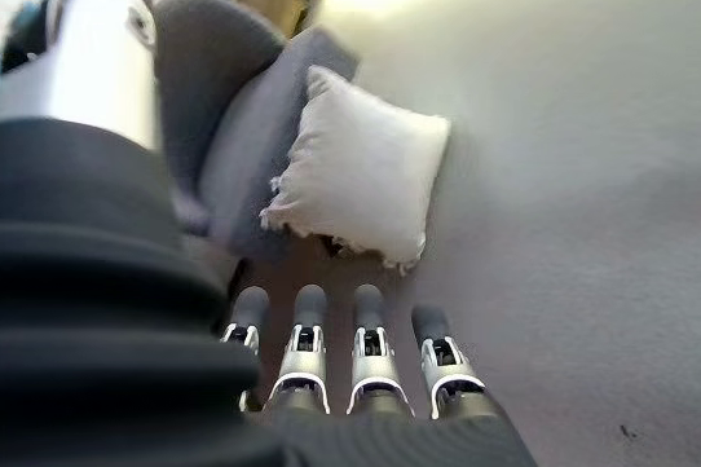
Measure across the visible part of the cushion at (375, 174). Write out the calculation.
Physical span ≈ 35.3 cm
Endpoints: (292, 146), (430, 193)
Span in the image = √((430 − 292)² + (193 − 146)²) = 146 px
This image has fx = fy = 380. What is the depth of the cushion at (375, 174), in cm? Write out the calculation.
Distance = focal length × physical span ÷ span in the image = 380 × 35.3 ÷ 146 = 91.9 cm
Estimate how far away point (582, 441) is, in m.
0.61
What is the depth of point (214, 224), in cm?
110.1
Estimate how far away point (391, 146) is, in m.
0.90
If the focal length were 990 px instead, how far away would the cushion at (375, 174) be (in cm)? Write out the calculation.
Distance = focal length × physical span ÷ span in the image = 990 × 35.3 ÷ 146 = 239.4 cm
